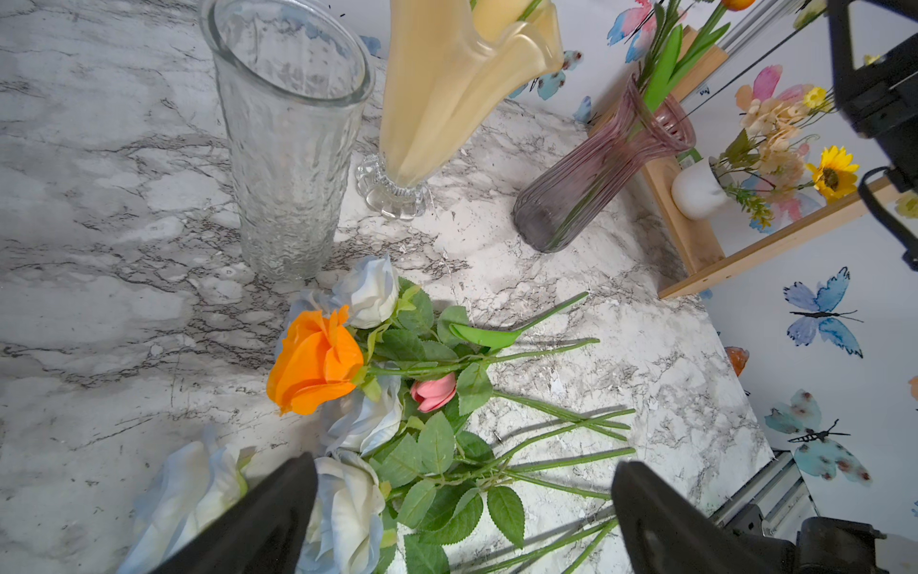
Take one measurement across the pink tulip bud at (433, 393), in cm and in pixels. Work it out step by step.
Physical span ≈ 3.5 cm
Edges: (414, 399), (456, 388)
Span in pixels = √((456 − 414)² + (399 − 388)²) = 43 px
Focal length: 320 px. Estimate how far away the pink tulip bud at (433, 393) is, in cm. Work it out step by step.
Depth = focal length × physical span / span in pixels = 320 × 3.5 / 43 = 26.0 cm
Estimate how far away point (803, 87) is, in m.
0.55
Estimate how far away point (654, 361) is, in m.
0.52
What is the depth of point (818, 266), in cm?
55.5
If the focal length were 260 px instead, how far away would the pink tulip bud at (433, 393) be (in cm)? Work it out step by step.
Depth = focal length × physical span / span in pixels = 260 × 3.5 / 43 = 21.2 cm
